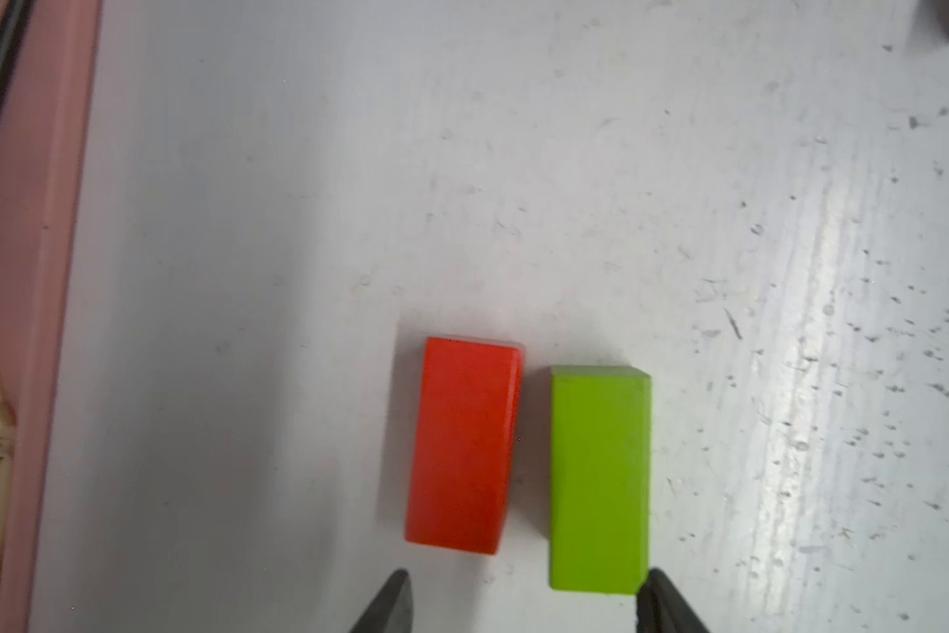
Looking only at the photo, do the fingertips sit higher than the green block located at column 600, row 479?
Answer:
no
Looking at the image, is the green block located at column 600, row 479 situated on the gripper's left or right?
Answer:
right
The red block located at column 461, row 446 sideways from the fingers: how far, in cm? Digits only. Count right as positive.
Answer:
-2
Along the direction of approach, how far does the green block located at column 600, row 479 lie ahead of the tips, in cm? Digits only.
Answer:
4
